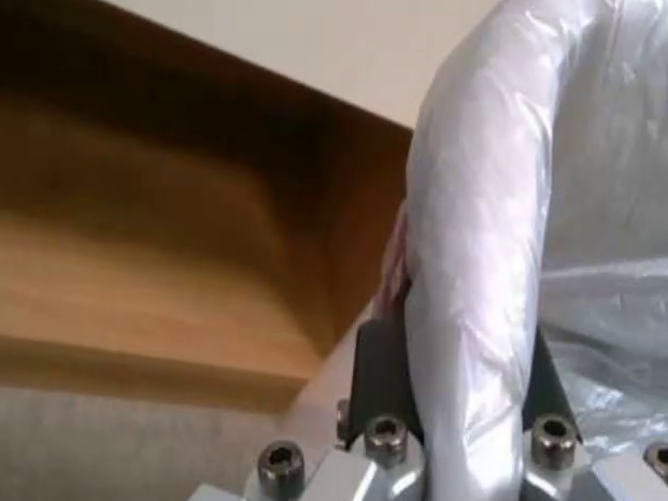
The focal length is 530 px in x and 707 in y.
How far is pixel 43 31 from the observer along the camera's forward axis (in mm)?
568

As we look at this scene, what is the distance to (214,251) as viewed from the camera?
0.502 meters

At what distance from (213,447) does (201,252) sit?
13.3cm

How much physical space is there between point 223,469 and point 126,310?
0.133 metres

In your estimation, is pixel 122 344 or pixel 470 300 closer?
pixel 470 300

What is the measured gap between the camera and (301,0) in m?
0.255

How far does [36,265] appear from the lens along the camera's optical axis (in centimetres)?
42.3

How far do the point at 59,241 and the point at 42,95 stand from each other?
137 mm

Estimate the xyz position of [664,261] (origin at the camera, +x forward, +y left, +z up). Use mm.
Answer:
(186, -125, -3)

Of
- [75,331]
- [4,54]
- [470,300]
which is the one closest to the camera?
[470,300]

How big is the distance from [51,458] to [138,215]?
0.165m

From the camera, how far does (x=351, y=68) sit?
0.913 feet

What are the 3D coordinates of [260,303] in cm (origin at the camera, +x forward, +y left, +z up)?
(48.9, 6.5, -3.7)

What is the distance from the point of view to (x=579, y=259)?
19.0 cm

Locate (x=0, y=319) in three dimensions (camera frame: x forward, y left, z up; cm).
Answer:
(39.1, 23.2, -3.7)

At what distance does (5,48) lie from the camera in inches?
20.95

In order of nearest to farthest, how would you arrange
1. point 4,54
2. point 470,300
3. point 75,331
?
point 470,300, point 75,331, point 4,54

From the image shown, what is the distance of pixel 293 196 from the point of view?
588 mm

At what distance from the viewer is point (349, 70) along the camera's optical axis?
10.99 inches

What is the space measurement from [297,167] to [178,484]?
294 millimetres

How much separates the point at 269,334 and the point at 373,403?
1.224 feet

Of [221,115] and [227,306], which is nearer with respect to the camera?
[227,306]

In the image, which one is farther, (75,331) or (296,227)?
(296,227)
